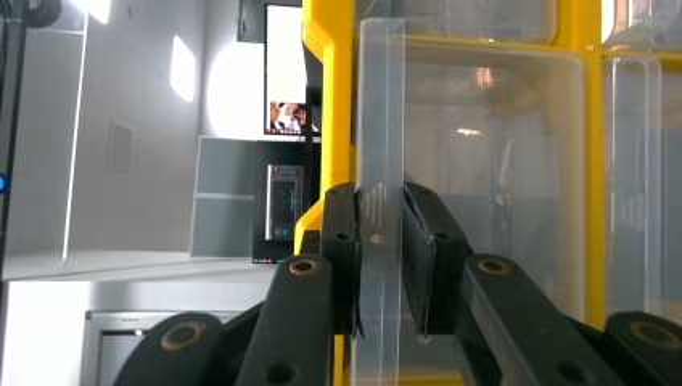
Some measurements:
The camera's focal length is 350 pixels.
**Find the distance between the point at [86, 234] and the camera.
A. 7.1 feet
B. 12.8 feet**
A. 7.1 feet

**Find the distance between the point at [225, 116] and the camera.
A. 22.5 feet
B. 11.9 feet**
B. 11.9 feet

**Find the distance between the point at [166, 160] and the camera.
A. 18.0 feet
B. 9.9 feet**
B. 9.9 feet

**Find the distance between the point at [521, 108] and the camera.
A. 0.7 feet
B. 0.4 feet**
B. 0.4 feet

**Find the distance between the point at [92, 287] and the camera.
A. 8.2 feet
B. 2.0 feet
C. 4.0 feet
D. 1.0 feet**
C. 4.0 feet

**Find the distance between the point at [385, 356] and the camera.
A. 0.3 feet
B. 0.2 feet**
A. 0.3 feet

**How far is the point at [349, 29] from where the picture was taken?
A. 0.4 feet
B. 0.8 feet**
A. 0.4 feet

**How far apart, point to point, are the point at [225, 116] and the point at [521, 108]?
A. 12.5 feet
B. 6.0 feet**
A. 12.5 feet

